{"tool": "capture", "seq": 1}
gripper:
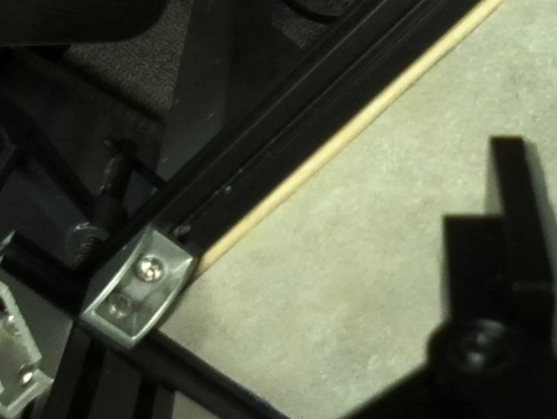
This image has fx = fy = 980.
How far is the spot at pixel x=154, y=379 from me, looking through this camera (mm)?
322 millimetres
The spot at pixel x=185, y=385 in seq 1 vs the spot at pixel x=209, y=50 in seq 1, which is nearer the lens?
the spot at pixel x=185, y=385 in seq 1
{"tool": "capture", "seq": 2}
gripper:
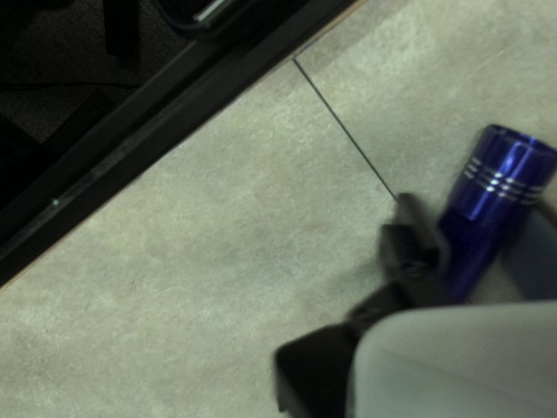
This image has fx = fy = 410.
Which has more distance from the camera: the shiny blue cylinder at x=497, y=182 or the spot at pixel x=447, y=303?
the shiny blue cylinder at x=497, y=182
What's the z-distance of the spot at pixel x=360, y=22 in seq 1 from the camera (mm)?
281 millimetres
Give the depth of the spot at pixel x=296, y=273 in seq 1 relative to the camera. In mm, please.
316 millimetres
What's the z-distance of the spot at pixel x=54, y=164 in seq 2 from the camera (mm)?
152 millimetres
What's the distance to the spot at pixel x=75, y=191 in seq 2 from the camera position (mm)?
155 millimetres
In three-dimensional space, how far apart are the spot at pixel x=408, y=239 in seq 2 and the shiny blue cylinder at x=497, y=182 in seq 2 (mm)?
33 millimetres
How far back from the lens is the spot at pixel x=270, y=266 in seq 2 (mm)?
168 millimetres
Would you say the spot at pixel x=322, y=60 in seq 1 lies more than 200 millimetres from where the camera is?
yes
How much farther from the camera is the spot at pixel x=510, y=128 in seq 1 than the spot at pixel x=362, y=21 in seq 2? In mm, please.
163 millimetres
